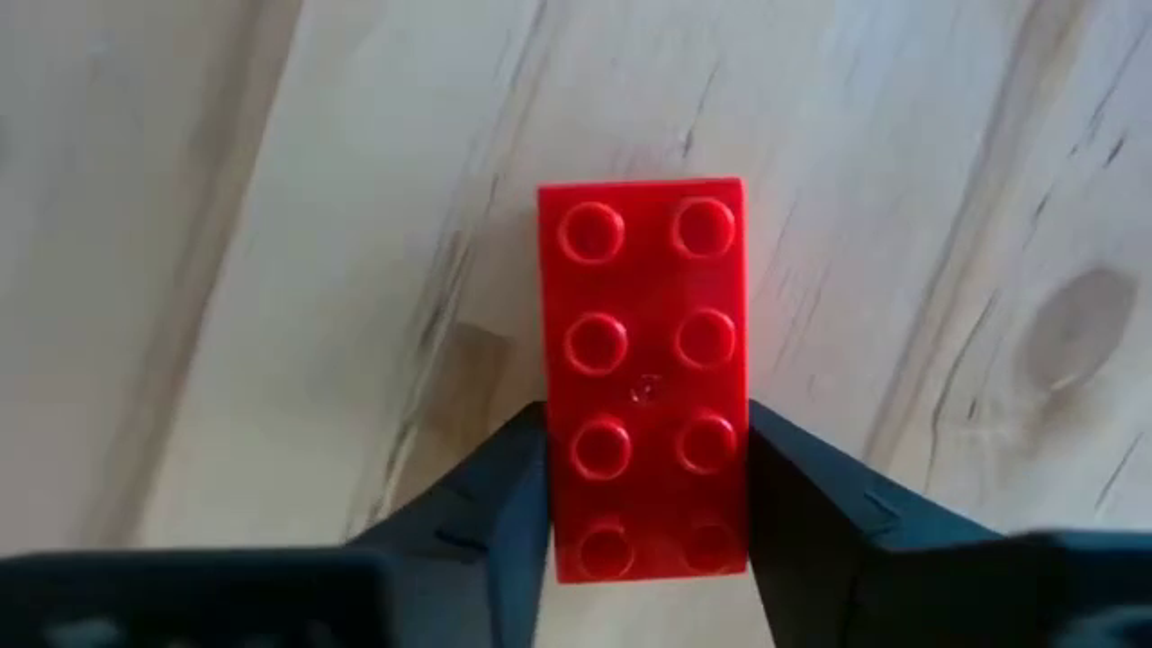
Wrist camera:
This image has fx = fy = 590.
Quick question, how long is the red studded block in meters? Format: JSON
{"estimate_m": 0.062}
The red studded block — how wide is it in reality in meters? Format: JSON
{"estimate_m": 0.030}
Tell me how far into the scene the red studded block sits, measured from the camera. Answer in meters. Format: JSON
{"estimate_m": 0.088}
